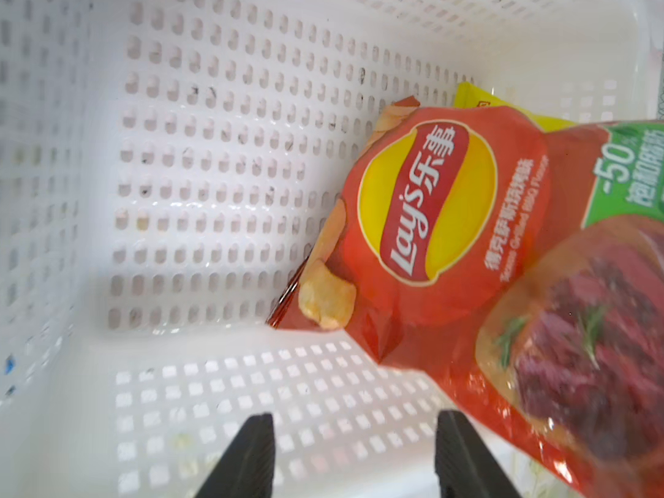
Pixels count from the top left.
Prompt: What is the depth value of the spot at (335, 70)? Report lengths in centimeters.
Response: 25.8 centimeters.

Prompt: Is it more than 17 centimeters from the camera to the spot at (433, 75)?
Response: Yes.

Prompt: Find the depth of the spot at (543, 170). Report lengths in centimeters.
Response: 16.3 centimeters.

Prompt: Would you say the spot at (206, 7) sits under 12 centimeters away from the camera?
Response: No.

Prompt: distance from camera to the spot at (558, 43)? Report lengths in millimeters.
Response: 263 millimeters.

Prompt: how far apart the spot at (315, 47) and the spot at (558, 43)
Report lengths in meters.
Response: 0.168 meters.

